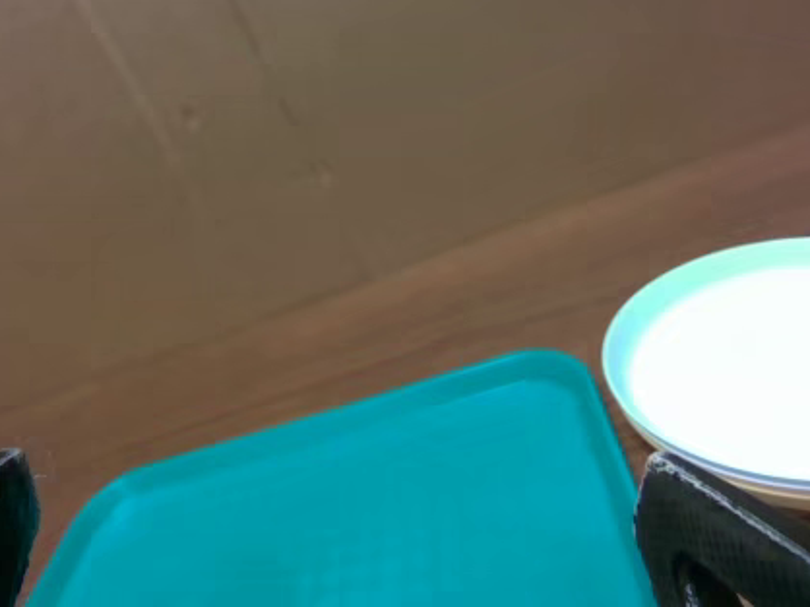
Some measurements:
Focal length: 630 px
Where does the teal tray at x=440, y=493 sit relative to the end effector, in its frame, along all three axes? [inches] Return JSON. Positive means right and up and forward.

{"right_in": 2.4, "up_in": -8.3, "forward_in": 8.2}

